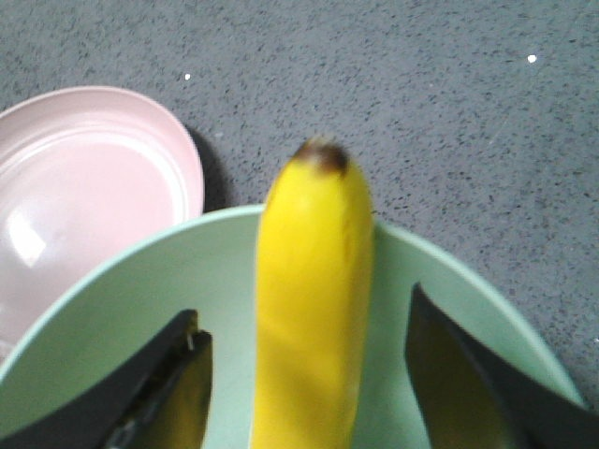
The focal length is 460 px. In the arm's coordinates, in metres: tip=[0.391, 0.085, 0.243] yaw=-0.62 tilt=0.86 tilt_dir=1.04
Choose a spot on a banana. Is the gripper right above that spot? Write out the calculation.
Banana: pixel (314, 282)
Where the gripper would land: (321, 369)
Error right in the image ≈ 0.001 m
Error up in the image ≈ 0.021 m
Image right, in the arm's axes = (cos(yaw), sin(yaw)) = (cos(-0.62), sin(-0.62)) = (0.814, -0.581)
Image up, in the arm's axes = (-sin(yaw), cos(yaw)) = (0.581, 0.814)
Move = error right * image right + error up * image up = 0.001 * (0.814, -0.581) + 0.021 * (0.581, 0.814) = (0.013, 0.017) m
New position = tip + move = (0.391, 0.085) + (0.013, 0.017) = (0.404, 0.102) m
Distance to move = sqrt(0.013^2 + 0.017^2) = 0.021 m
Lined up (within 0.02 m)? 0.021 >= 0.02, so no
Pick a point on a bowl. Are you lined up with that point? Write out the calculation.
Bowl: pixel (113, 310)
Where the gripper would land: (321, 369)
Error right in the image ≈ -0.083 m
Error up in the image ≈ 0.029 m
Image right, in the arm's axes = (cos(yaw), sin(yaw)) = (cos(-0.62), sin(-0.62)) = (0.814, -0.581)
Image up, in the arm's axes = (-sin(yaw), cos(yaw)) = (0.581, 0.814)
Move = error right * image right + error up * image up = -0.083 * (0.814, -0.581) + 0.029 * (0.581, 0.814) = (-0.051, 0.072) m
New position = tip + move = (0.391, 0.085) + (-0.051, 0.072) = (0.340, 0.157) m
Distance to move = sqrt((-0.051)^2 + 0.072^2) = 0.088 m
Lined up (within 0.02 m)? 0.088 >= 0.02, so no
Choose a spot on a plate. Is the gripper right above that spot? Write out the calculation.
Plate: pixel (85, 179)
Where the gripper would land: (321, 369)
Error right in the image ≈ -0.160 m
Error up in the image ≈ 0.144 m
Image right, in the arm's axes = (cos(yaw), sin(yaw)) = (cos(-0.62), sin(-0.62)) = (0.814, -0.581)
Image up, in the arm's axes = (-sin(yaw), cos(yaw)) = (0.581, 0.814)
Move = error right * image right + error up * image up = -0.160 * (0.814, -0.581) + 0.144 * (0.581, 0.814) = (-0.047, 0.210) m
New position = tip + move = (0.391, 0.085) + (-0.047, 0.210) = (0.344, 0.295) m
Distance to move = sqrt((-0.047)^2 + 0.210^2) = 0.215 m
Lined up (within 0.02 m)? 0.215 >= 0.02, so no
